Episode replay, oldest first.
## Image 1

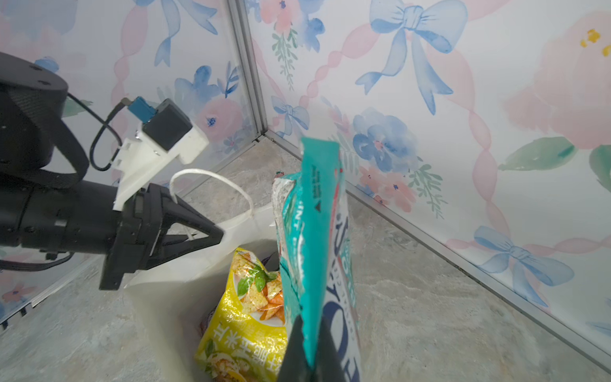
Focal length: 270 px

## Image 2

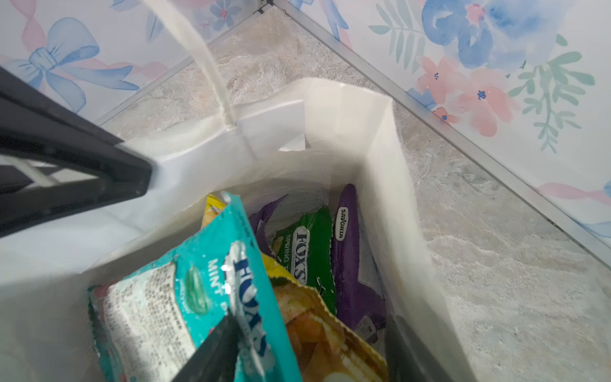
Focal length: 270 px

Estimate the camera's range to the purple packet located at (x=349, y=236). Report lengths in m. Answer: ~0.193m
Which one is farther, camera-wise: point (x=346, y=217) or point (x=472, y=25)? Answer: point (x=472, y=25)
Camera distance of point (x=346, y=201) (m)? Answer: ~0.200m
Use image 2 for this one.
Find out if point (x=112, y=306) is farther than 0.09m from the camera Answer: yes
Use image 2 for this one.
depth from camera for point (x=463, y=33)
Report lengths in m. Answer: ~0.322m
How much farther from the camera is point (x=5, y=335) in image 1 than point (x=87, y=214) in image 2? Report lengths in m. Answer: 0.395m
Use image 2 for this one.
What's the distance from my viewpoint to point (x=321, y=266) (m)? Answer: ~0.193m
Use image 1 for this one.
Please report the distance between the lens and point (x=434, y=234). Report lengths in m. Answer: ~0.579m
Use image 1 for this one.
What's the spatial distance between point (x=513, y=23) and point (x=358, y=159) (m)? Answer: ~0.363m
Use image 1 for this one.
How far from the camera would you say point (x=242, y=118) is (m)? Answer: ~0.783m
